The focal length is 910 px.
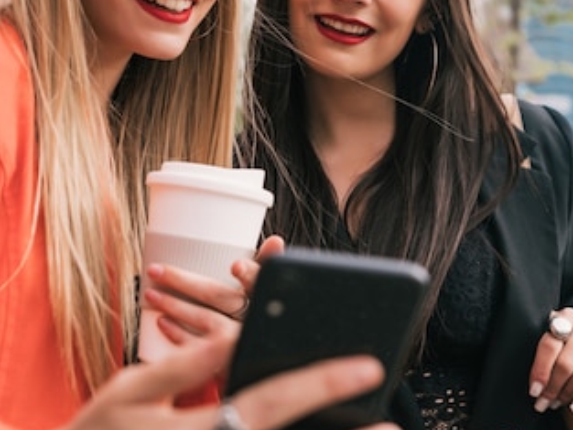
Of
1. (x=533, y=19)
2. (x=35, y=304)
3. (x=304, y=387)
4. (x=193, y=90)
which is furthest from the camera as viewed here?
(x=533, y=19)

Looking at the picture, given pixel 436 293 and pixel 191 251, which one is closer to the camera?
pixel 191 251

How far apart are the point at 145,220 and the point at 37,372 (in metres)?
0.37

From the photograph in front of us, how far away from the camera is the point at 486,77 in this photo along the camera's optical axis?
2.15 meters

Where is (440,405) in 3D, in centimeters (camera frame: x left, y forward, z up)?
(-32, 189, -39)

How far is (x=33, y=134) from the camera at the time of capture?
48.0 inches

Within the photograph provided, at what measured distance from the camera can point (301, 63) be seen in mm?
2202

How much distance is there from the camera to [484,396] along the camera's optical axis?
6.01 ft

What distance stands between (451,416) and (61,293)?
0.98m

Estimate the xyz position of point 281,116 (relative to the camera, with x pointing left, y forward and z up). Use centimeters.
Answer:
(1, 220, 24)

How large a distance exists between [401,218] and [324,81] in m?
0.42

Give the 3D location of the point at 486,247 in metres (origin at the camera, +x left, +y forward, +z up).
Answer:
(-0.44, 1.98, -0.07)

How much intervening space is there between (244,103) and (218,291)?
0.98 meters

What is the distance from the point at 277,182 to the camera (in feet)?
6.74

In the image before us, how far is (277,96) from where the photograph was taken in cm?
222

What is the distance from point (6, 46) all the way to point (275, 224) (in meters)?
0.86

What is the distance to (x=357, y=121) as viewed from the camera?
2.24m

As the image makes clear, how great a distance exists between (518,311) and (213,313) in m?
0.88

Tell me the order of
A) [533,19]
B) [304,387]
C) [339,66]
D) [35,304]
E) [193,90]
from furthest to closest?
[533,19]
[339,66]
[193,90]
[35,304]
[304,387]

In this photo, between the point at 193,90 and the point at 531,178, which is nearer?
the point at 193,90

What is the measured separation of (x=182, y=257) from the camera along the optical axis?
1210mm

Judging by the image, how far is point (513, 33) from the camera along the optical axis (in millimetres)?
6199

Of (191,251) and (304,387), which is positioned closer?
(304,387)
